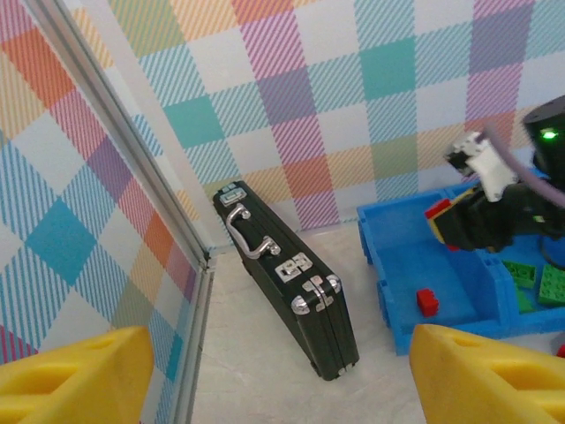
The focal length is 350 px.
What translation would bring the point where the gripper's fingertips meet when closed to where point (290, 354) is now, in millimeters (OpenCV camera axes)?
(21, 198, 476)

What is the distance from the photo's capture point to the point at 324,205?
2.494 feet

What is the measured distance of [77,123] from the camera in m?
0.52

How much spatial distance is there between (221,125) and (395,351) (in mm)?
479

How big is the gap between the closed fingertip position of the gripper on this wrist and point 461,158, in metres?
0.36

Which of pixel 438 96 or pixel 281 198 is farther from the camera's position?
pixel 281 198

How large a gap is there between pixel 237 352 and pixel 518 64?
2.226ft

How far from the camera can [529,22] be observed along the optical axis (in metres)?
0.53

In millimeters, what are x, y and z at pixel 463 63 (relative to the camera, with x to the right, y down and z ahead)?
(309, -249, 570)

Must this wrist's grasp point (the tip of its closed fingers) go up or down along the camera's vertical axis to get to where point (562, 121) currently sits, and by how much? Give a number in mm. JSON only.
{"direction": "up", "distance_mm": 110}

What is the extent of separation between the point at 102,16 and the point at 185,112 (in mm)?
184

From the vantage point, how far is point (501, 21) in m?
0.53

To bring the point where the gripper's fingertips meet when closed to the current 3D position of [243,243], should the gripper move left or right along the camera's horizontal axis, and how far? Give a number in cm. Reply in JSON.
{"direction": "left", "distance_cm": 4.7}

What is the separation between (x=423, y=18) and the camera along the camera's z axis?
52.7 centimetres

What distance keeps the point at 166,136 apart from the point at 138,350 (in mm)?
616

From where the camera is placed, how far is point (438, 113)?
627 millimetres

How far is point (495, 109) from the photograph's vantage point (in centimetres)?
62.2

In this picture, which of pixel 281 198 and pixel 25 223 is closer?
pixel 25 223

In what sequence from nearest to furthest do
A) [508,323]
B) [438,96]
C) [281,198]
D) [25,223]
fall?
1. [25,223]
2. [508,323]
3. [438,96]
4. [281,198]

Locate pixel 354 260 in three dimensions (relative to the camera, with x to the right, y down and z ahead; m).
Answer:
(0.150, 0.092, 0.678)

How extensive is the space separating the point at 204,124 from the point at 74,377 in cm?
61.0

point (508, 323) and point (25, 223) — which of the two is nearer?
point (25, 223)

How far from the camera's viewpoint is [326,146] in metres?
0.67

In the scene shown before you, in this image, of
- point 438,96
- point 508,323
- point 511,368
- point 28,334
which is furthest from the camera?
point 438,96

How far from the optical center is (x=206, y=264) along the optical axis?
0.82 meters

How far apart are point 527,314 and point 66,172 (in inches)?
25.90

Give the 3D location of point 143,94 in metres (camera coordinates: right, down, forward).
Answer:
(-0.232, -0.205, 0.597)
